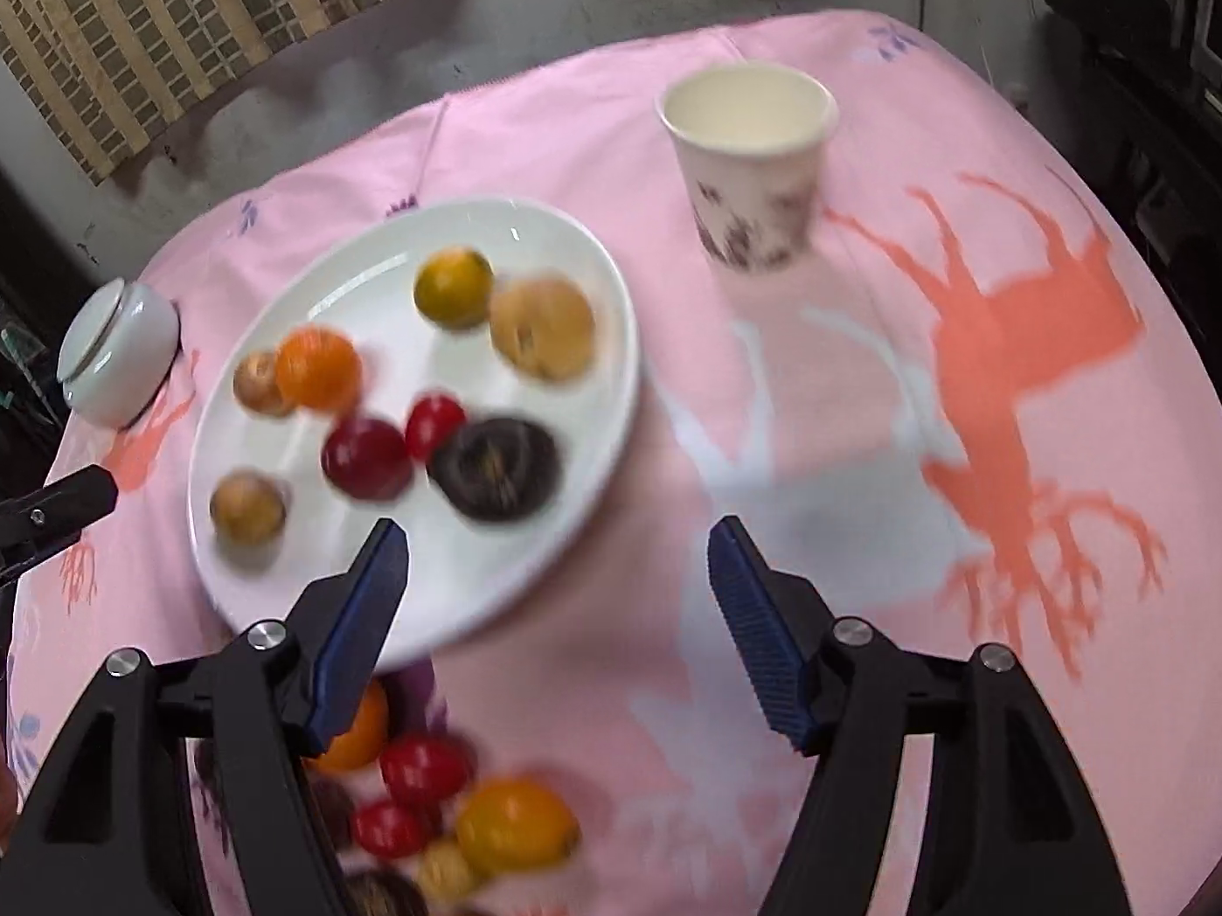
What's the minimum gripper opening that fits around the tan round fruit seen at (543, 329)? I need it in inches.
The tan round fruit seen at (543, 329): about 1.8in.
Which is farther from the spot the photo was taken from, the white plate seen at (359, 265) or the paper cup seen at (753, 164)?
The farther one is the white plate.
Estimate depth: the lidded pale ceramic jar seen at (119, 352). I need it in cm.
The lidded pale ceramic jar seen at (119, 352) sits about 32.9cm away.
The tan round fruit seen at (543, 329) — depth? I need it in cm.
22.0cm or so.
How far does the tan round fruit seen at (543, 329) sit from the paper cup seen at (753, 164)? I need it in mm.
The distance is about 105mm.
